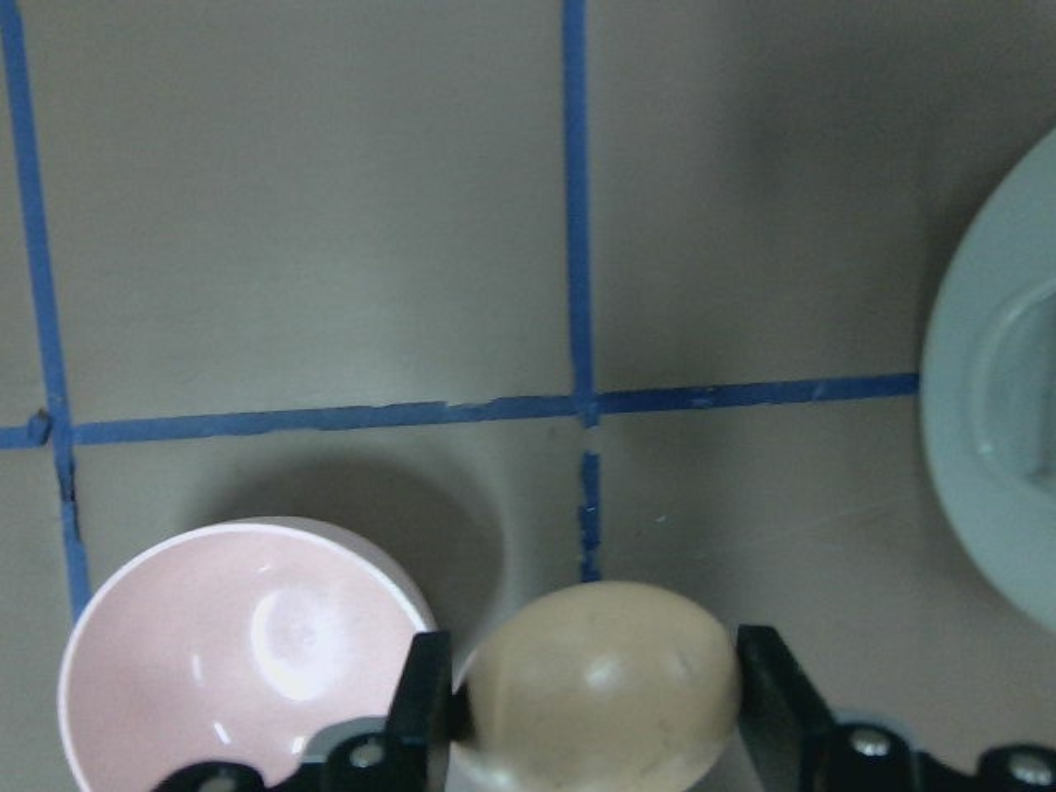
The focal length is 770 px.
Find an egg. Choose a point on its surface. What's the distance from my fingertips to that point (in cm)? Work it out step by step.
Where the fingertips would meet: at (591, 673), depth ≈ 16.0 cm
Egg: at (606, 688), depth ≈ 13.7 cm
Forward = object depth - fingertip depth = 13.7 - 16.0 = -2.3 cm
Right of the fingertips ≈ 0.1 cm
Down from the fingertips ≈ -0.5 cm
Straight-line distance = √(forward² + right² + down²) = √((-2.3)² + 0.1² + (-0.5)²) = 2.4 cm
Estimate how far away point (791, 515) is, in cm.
35.1
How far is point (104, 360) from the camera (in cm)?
34.5
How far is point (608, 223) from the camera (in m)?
0.34
